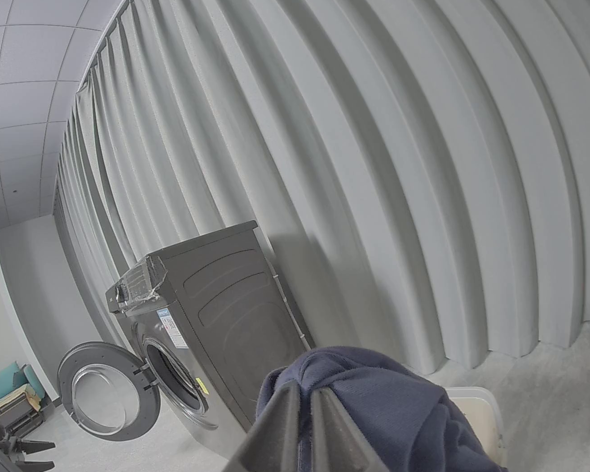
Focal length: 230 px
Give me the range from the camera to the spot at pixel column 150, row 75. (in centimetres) 110.4
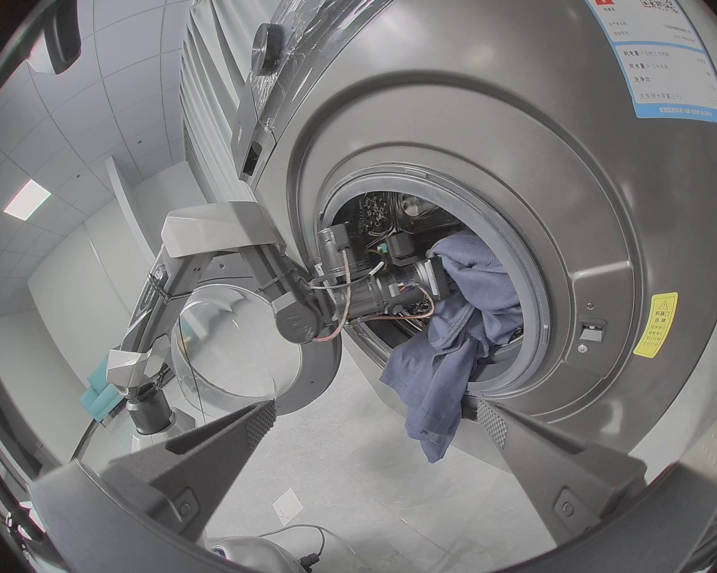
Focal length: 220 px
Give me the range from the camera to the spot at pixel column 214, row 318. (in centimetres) 39.1
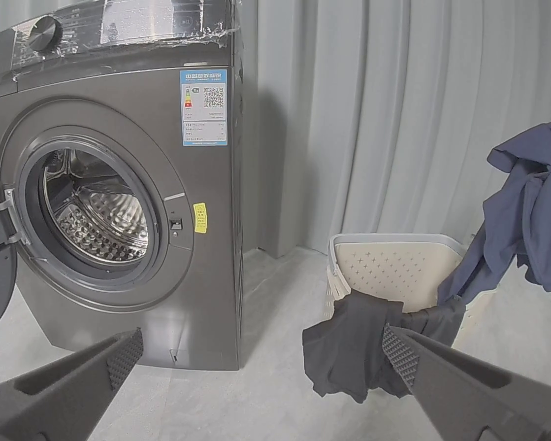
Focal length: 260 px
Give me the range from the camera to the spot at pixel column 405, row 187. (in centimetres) 107.4
